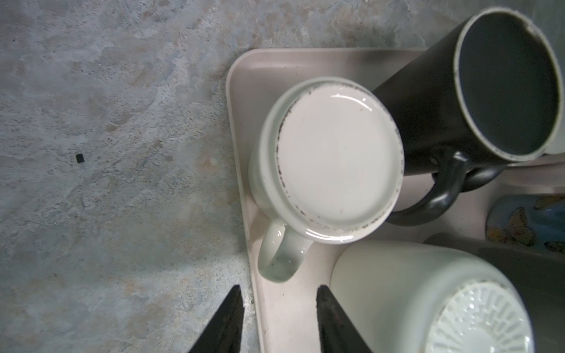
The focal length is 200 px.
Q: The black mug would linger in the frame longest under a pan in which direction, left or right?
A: right
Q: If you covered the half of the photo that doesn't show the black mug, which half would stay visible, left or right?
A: right
